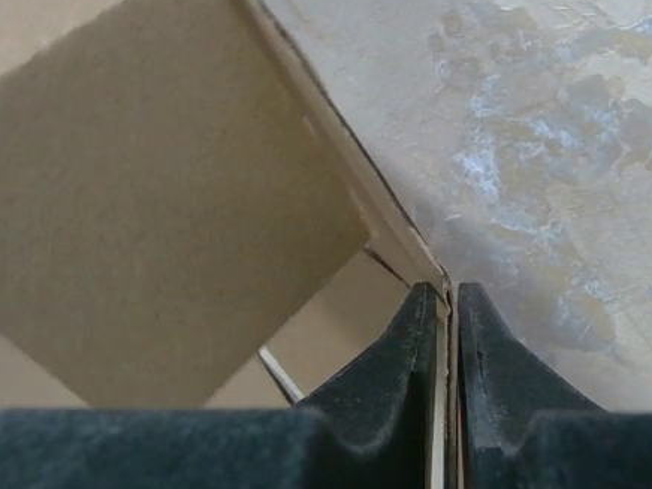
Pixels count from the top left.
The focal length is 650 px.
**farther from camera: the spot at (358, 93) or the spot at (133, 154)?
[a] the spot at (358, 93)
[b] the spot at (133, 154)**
a

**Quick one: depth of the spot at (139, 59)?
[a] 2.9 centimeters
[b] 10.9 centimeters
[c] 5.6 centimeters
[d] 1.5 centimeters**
b

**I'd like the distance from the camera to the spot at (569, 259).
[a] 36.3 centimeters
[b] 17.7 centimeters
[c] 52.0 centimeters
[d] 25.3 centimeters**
d

